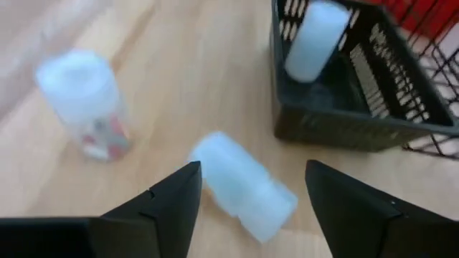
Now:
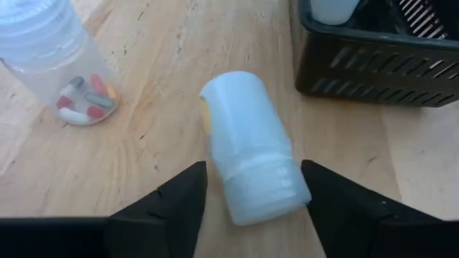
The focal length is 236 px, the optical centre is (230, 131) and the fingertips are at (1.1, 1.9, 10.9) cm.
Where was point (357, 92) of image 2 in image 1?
[320, 140]
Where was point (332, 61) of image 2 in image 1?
[299, 122]
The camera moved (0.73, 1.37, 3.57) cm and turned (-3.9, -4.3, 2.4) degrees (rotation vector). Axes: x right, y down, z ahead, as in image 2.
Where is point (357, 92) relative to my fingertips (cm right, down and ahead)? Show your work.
Same point in image 1: (320, 140)
Lens distortion: small
Without the rotation = (320, 140) rotated by (3.9, 4.3, -2.4) degrees = (341, 120)
Parallax in y = 120 - 92 = 28 px
Pixels from centre = 120 - 131 = -11 px
Depth = (focal length * move down - pixels from centre * move ahead) / parallax = (236 * 1.37 - (-11) * 3.57) / 28 = (323.32 - (-39.27)) / 28 = 362.59 / 28 = 12.9 cm
Right of the camera = (x - centre x) * depth / focal length = (357 - 230) * 12.9 / 236 = 6.9 cm
Down from the camera = (y - centre y) * depth / focal length = (92 - 131) * 12.9 / 236 = -2.1 cm
From the fingertips = (right, down, depth) - fingertips = (6.9, -2.1, 12.9) - (1.1, 1.9, 10.9) = (5.8, -4.0, 2.0) cm
Is that point where the fingertips would close? no
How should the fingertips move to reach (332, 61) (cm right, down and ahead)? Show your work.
Same point in image 1: (299, 122)
Lens distortion: small
Without the rotation = (299, 122) rotated by (3.9, 4.3, -2.4) degrees = (318, 102)
Parallax in y = 102 - 61 = 41 px
Pixels from centre = 102 - 131 = -29 px
Depth = (focal length * move down - pixels from centre * move ahead) / parallax = (236 * 1.37 - (-29) * 3.57) / 41 = (323.32 - (-103.53)) / 41 = 426.85 / 41 = 10.4 cm
Right of the camera = (x - centre x) * depth / focal length = (332 - 230) * 10.4 / 236 = 4.5 cm
Down from the camera = (y - centre y) * depth / focal length = (61 - 131) * 10.4 / 236 = -3.1 cm
From the fingertips = (right, down, depth) - fingertips = (4.5, -3.1, 10.4) - (1.1, 1.9, 10.9) = (3.4, -5.0, -0.5) cm
Is that point where the fingertips would close? no
